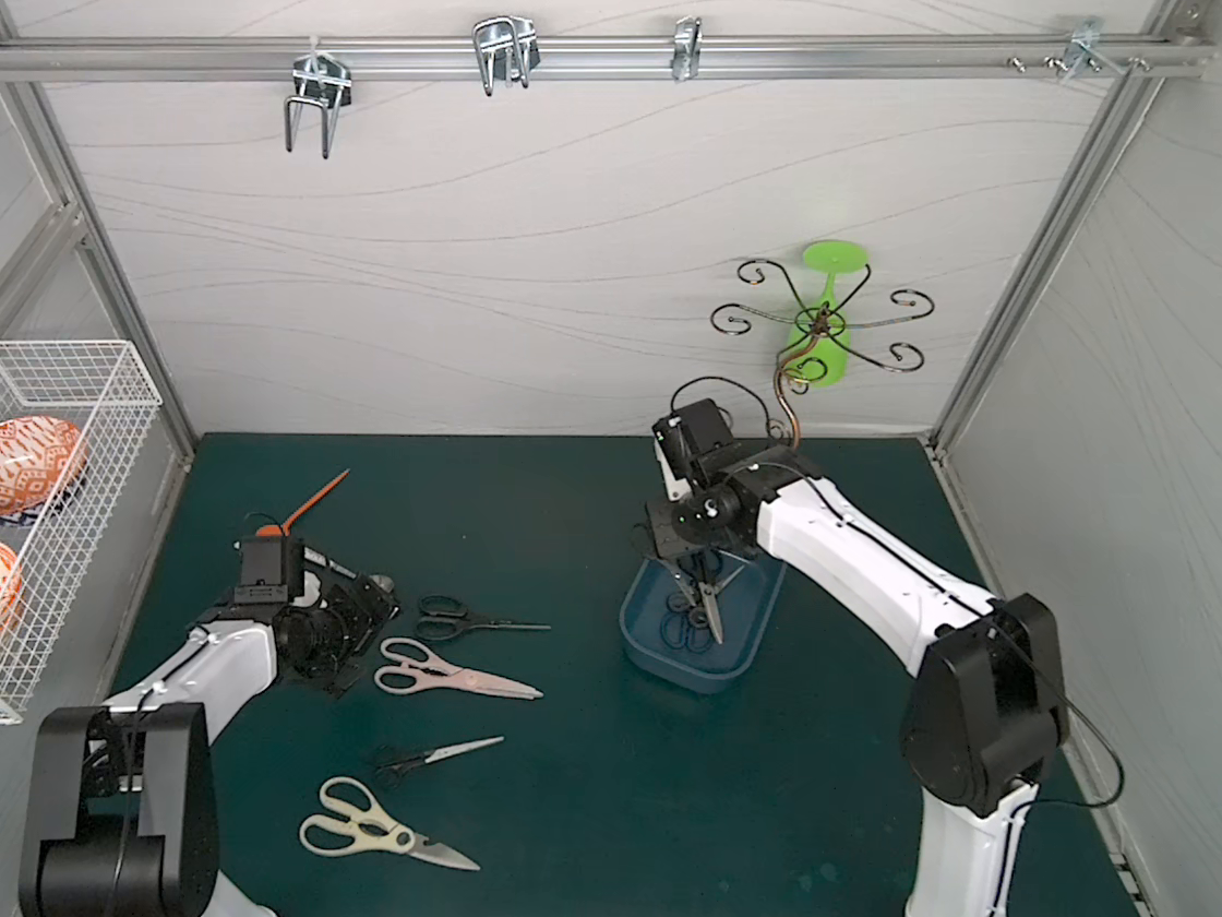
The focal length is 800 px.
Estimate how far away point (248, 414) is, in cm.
123.1
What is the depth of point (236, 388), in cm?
118.7
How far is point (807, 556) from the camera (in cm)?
61.8
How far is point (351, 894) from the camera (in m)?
0.83
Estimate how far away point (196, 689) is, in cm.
53.4
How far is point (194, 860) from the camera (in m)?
0.47
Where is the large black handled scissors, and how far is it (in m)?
(442, 619), 1.030 m
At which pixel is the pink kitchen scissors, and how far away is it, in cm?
(408, 667), 98.4 cm
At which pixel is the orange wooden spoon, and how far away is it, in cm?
(319, 497), 115.9 cm
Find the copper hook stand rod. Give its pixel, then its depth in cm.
(807, 356), 95.3 cm
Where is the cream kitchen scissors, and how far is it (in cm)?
(357, 820), 86.2 cm
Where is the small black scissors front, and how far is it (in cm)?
(392, 765), 90.5 cm
